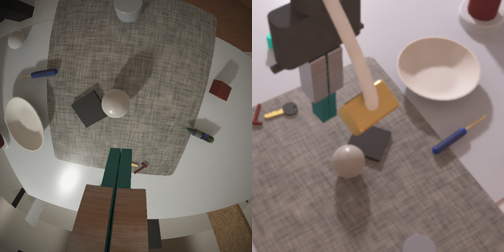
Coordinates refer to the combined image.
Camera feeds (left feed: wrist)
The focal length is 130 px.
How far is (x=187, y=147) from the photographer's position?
0.926ft

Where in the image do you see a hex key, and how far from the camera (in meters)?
(141,168), 0.307 meters

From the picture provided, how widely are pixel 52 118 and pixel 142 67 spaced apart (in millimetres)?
224

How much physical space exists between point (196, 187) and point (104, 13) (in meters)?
0.532

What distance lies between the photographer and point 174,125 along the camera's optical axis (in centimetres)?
25.8

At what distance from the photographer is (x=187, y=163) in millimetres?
305

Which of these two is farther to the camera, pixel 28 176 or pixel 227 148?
pixel 28 176

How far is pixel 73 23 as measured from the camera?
6.87 inches

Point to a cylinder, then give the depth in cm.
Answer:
(128, 6), 13.1 cm

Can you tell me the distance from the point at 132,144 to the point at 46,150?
24.3cm

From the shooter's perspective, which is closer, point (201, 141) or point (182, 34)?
point (182, 34)

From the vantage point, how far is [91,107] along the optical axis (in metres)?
0.240

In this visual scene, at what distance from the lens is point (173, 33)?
179mm

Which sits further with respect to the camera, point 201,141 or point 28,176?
point 28,176

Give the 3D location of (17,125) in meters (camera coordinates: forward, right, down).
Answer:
(0.268, -0.304, -0.001)

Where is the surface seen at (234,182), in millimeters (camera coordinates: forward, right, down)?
(357, 448, 239)

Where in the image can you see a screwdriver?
(42, 73)

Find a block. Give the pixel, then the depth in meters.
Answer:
(220, 89), 0.189 meters

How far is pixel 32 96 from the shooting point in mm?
243

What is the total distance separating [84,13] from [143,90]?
0.641ft

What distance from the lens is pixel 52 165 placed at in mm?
334

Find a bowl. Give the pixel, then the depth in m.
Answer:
[24, 124], 0.270 m

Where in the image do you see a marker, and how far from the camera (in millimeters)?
[201,135], 247 millimeters
